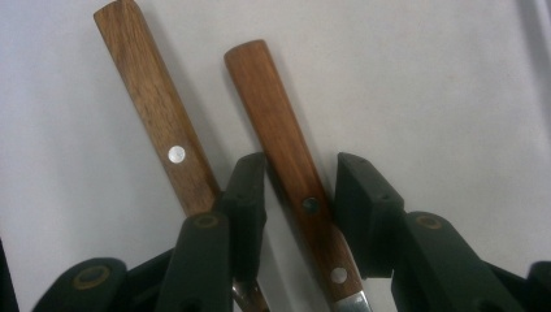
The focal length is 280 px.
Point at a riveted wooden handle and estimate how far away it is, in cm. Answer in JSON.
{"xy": [250, 63], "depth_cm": 8.8}
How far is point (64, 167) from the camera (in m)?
0.110
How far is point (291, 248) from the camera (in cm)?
11.2
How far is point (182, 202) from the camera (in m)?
0.096
